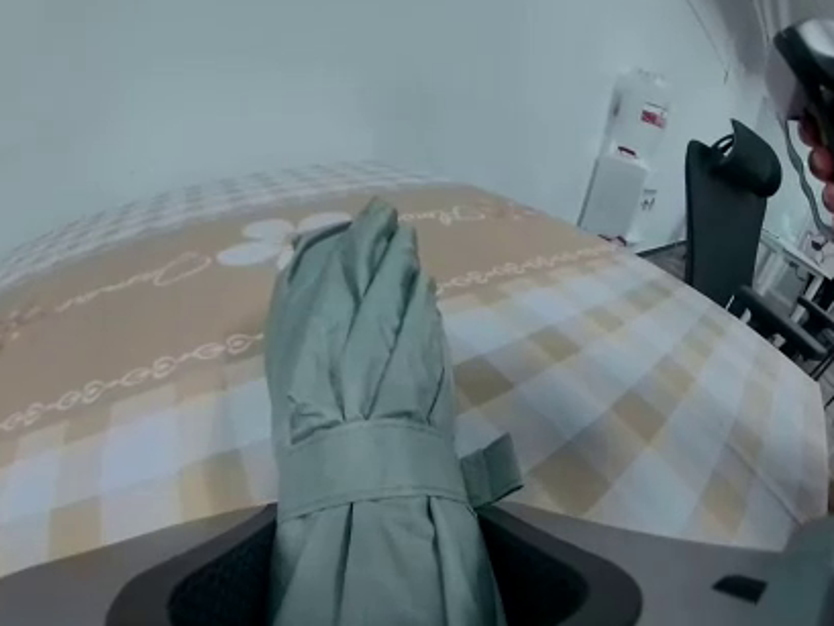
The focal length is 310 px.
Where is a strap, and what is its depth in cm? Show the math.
Location: (353, 463)
Opposite edges: (395, 421), (399, 497)
Apparent size = √((399 - 395)² + (497 - 421)²) = 76 px
True size ≈ 2.3 cm
Depth = focal length × true size / apparent size = 310 × 2.3 / 76 = 9.4 cm
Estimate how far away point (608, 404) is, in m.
0.16
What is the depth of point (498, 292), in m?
0.25
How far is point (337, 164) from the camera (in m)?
0.72
